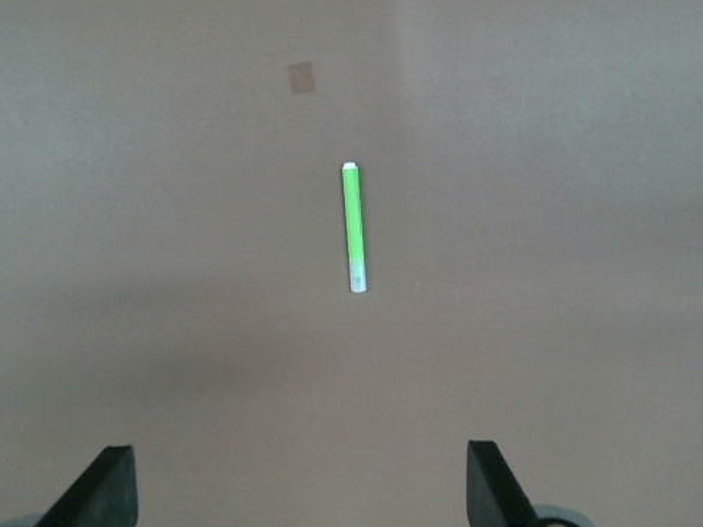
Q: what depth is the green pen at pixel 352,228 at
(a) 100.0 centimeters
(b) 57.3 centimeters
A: (b) 57.3 centimeters
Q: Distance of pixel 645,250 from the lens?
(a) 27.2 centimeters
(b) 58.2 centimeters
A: (b) 58.2 centimeters
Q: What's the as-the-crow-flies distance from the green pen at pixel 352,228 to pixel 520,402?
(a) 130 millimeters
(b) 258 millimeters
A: (b) 258 millimeters
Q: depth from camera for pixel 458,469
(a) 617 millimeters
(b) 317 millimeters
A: (a) 617 millimeters
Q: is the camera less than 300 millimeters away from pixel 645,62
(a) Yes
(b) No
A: (b) No
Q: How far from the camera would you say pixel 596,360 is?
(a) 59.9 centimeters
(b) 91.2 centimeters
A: (a) 59.9 centimeters
